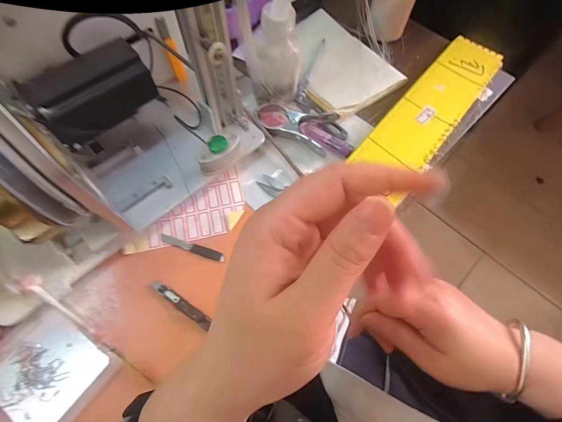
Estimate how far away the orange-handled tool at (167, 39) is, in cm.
39.2
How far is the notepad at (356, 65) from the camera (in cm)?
46.6
